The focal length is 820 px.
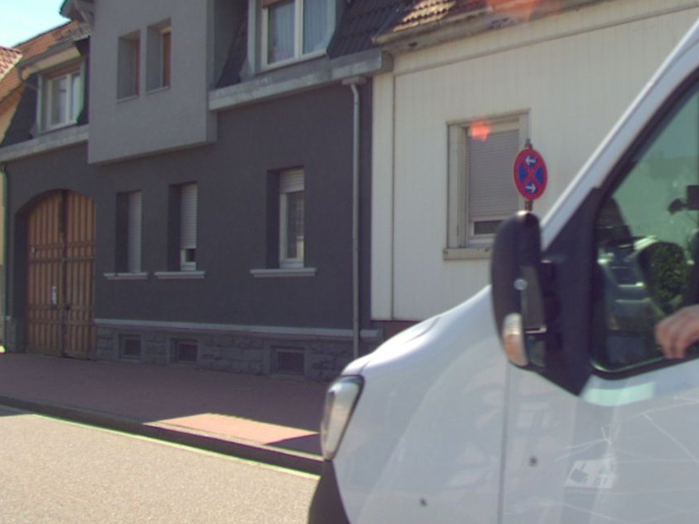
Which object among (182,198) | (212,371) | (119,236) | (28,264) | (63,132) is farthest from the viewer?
(28,264)

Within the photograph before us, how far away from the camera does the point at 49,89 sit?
1904 cm

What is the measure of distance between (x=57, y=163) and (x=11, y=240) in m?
6.88

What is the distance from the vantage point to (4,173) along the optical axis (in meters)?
23.7

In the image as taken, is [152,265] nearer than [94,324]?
Yes

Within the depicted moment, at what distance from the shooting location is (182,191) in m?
15.1

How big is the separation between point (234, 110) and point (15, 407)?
5407mm

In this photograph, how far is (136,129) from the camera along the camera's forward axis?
1523 cm

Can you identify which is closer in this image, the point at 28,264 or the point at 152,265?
the point at 152,265

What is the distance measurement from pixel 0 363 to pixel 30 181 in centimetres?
390

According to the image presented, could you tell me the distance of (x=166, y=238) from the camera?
1496 cm

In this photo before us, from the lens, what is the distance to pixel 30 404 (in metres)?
11.1

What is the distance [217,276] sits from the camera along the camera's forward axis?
1385cm

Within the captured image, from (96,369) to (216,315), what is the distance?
336cm

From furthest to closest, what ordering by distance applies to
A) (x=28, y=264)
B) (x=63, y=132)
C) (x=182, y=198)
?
(x=28, y=264) > (x=63, y=132) > (x=182, y=198)

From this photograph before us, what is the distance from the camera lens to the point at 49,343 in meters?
18.7

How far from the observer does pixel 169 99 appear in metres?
14.6

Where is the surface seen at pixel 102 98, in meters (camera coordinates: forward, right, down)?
(16.23, -4.65, -3.03)

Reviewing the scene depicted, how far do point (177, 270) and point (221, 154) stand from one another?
239cm

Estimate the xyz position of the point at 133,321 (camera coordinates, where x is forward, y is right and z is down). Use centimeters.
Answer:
(1567, -394, 108)

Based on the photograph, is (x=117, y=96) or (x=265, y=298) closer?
(x=265, y=298)

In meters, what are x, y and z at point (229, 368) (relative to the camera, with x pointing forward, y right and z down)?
(13.58, -1.91, 1.68)

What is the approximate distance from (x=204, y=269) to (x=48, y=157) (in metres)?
6.22
